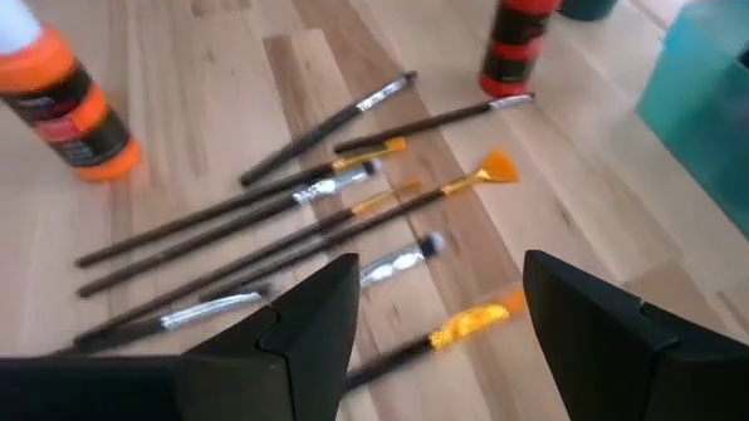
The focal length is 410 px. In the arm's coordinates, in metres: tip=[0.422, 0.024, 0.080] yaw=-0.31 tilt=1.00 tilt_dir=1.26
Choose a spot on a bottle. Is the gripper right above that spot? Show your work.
Bottle: pixel (52, 94)
Going straight down, the gripper lands at: (435, 354)
Gap right in the picture ≈ -0.164 m
Gap up in the picture ≈ 0.087 m
Picture right, in the arm's axes = (cos(yaw), sin(yaw)) = (cos(-0.31), sin(-0.31)) = (0.952, -0.305)
Picture up, in the arm's axes = (-sin(yaw), cos(yaw)) = (0.305, 0.952)
Move = gap right · picture right + gap up · picture up = -0.164 · (0.952, -0.305) + 0.087 · (0.305, 0.952) = (-0.130, 0.133) m
New position = tip + move = (0.422, 0.024) + (-0.130, 0.133) = (0.292, 0.157) m
Length of the move = √((-0.130)² + 0.133²) = 0.186 m
Lined up (within 0.02 m)? 0.186 ≥ 0.02, so no
